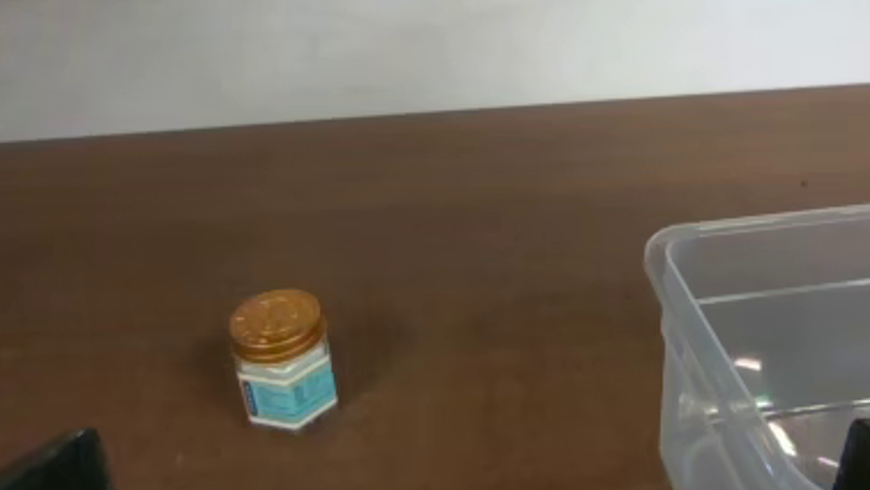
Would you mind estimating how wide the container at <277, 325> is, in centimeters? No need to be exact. 4 centimeters
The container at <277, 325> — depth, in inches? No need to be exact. 12 inches
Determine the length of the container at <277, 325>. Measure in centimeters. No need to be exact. 6 centimeters
